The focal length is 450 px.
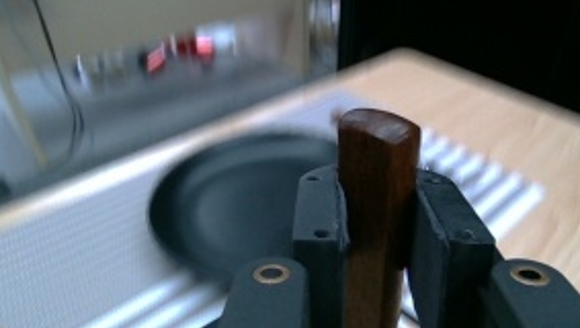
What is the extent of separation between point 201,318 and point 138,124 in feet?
5.624

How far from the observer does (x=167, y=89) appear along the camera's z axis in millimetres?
2176

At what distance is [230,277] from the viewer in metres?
0.333

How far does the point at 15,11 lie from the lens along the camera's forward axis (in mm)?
1472

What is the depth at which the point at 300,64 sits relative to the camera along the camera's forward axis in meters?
2.212

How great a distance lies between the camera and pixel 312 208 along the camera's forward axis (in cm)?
8.6

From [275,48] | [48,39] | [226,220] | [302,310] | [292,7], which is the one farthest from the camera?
[275,48]

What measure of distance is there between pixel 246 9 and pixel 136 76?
28.68 inches

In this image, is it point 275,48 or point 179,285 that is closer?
point 179,285

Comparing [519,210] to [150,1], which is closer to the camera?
[519,210]

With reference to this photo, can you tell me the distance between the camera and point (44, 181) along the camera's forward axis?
63.97 inches

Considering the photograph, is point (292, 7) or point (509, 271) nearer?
point (509, 271)

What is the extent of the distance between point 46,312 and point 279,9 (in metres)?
1.840

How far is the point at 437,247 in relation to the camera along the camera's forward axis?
0.075 meters

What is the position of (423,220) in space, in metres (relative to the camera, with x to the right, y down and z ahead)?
(0.026, 0.011, 0.085)

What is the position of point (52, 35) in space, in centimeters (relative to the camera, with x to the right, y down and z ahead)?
(-77.6, -42.0, 155.9)

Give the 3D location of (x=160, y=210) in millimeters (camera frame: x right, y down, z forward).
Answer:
(-109, 40, 392)

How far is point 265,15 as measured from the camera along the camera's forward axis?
6.469 ft

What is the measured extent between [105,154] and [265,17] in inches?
34.27

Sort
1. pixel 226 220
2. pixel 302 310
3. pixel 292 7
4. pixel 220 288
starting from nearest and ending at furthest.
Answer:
pixel 302 310, pixel 220 288, pixel 226 220, pixel 292 7

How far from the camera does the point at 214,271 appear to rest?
340 millimetres

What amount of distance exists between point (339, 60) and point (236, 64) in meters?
0.822

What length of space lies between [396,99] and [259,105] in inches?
58.02
